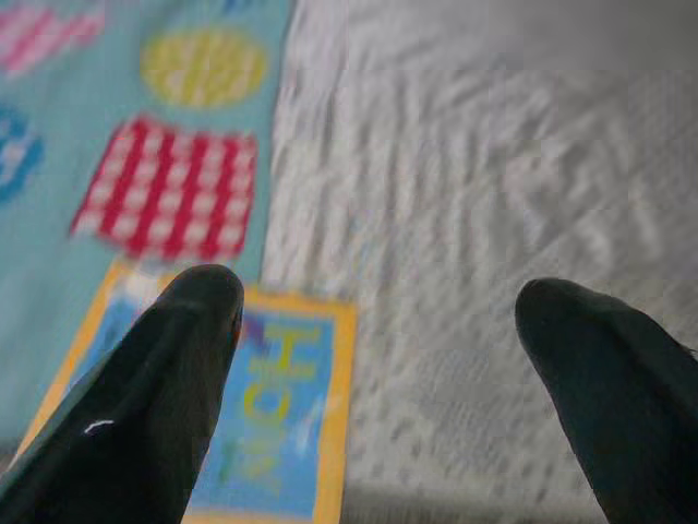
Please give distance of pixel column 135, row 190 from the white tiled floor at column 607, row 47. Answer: I don't see any white tiled floor in this image.
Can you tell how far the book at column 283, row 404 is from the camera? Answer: 12.0 inches
